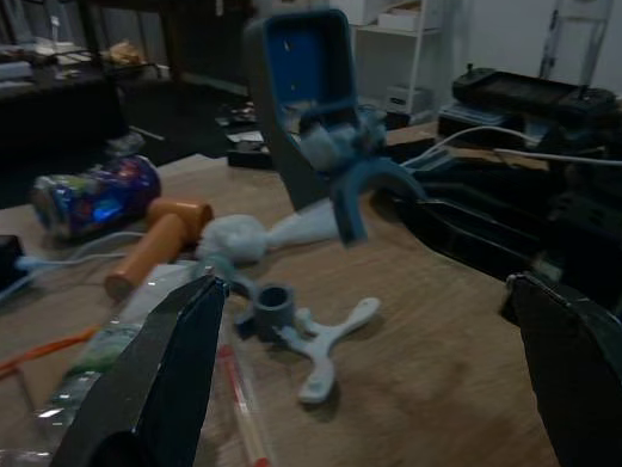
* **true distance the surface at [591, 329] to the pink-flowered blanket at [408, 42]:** Pink-flowered blanket not visible
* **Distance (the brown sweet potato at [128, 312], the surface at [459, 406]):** Can't see any brown sweet potato
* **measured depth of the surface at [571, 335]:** 0.083 m
